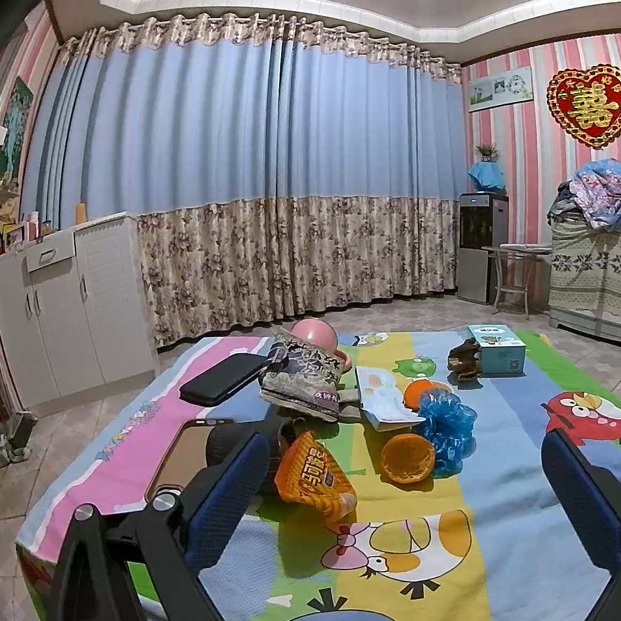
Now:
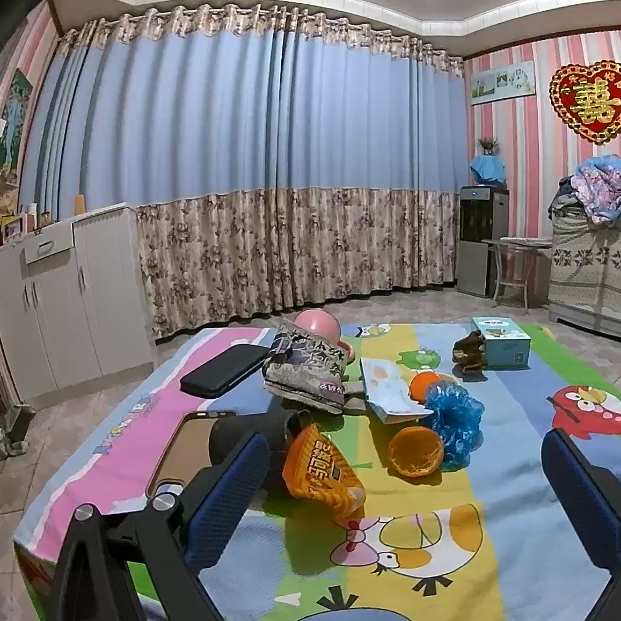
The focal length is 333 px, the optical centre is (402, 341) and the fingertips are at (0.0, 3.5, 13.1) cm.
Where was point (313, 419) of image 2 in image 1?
[307, 427]
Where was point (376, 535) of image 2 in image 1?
[366, 539]
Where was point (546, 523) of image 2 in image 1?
[538, 527]
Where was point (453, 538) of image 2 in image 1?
[442, 543]
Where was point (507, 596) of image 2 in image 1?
[494, 600]
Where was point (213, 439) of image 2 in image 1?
[210, 446]
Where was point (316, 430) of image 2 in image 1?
[311, 437]
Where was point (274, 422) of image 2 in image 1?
[270, 429]
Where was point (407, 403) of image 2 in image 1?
[401, 411]
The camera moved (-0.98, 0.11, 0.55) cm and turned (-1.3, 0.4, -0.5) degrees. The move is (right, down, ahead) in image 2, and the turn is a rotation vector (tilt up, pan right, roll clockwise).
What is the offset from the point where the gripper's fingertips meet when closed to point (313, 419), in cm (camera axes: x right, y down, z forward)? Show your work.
Same point in image 1: (307, 427)
Lens distortion: small
Corrected for the turn = (307, 427) rotated by (1.3, -0.4, 0.5) degrees = (304, 418)
Shift in x = 304 − 313 = -9 px, too small to triangulate
Estimated depth ≈ 35.3 cm
Right of the camera ≈ -9.9 cm
Down from the camera ≈ 8.7 cm
Offset = (right, down, depth) − fingertips = (-9.9, 8.7, 35.3) − (0.0, 3.5, 13.1) = (-9.9, 5.2, 22.2) cm
If I closed now, would that point be between the fingertips? no
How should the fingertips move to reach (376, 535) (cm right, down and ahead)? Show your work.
Same point in image 1: (366, 539)
Lens distortion: too large to triangulate
Estimated depth ≈ 19.9 cm
Right of the camera ≈ -1.8 cm
Down from the camera ≈ 13.3 cm
Offset = (right, down, depth) − fingertips = (-1.8, 13.3, 19.9) − (0.0, 3.5, 13.1) = (-1.8, 9.8, 6.8) cm
If I closed now, would that point be between the fingertips? no
